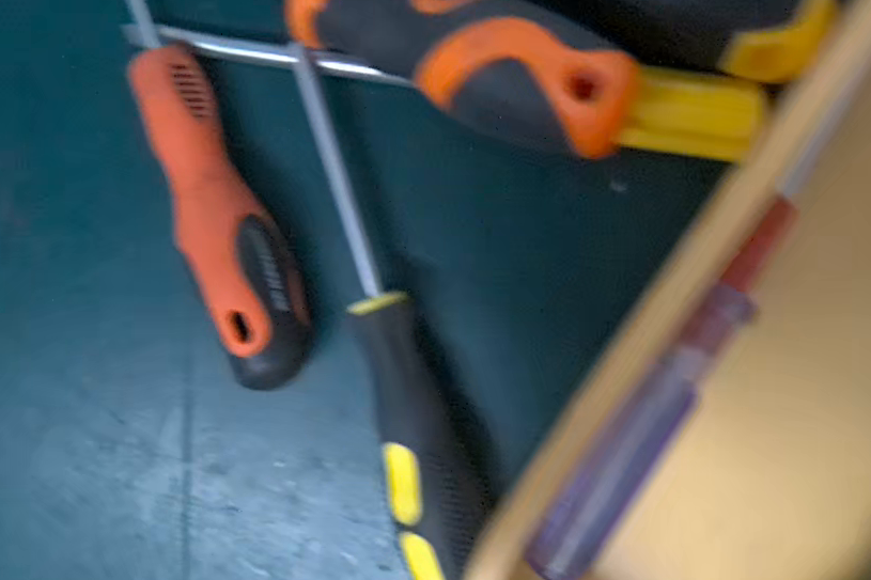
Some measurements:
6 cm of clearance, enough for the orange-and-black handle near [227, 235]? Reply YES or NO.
YES

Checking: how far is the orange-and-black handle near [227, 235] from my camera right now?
approx. 18.8 cm

